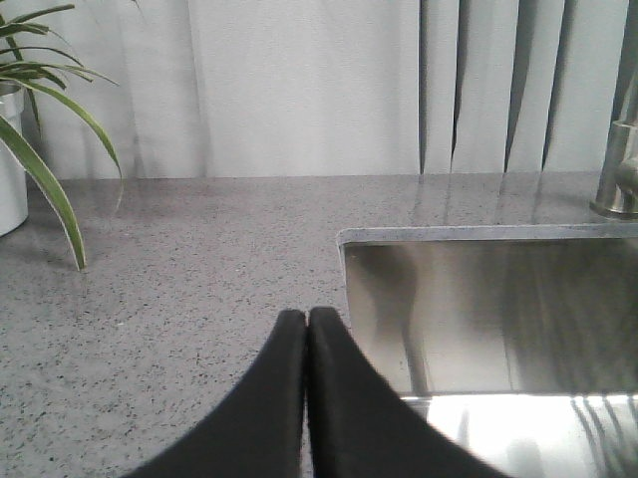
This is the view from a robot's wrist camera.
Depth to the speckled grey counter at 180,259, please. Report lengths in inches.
16.8 inches
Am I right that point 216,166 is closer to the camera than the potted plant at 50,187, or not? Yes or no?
no
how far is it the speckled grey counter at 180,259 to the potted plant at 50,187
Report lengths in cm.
11.6 centimeters
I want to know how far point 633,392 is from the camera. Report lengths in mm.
436 millimeters
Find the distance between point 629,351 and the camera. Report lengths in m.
0.541 meters
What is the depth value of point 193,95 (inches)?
23.7 inches
